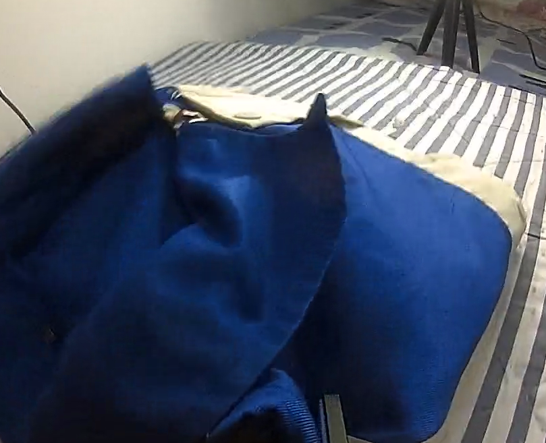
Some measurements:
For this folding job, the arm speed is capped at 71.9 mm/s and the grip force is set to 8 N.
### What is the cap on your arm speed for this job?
My arm speed is capped at 71.9 mm/s.

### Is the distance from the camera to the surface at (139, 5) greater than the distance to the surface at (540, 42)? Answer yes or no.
No.

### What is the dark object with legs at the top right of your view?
The legs of a tripod

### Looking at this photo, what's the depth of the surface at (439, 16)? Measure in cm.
56.9cm.

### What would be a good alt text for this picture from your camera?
Rumpled blue fabric with a cream edge lying on a striped cloth.

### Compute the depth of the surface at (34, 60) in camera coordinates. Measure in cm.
47.4cm.

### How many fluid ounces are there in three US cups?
There are 24 US fluid ounces in three US cups.

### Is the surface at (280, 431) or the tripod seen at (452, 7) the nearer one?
The surface at (280, 431).

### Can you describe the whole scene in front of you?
A piece of blue fabric that looks like a garment lies bunched and partly folded over on a striped cloth, with a cream-coloured fabric edge showing behind it. A plain pale wall is on the left, and dark legs of a stand are visible in the background at the upper right.

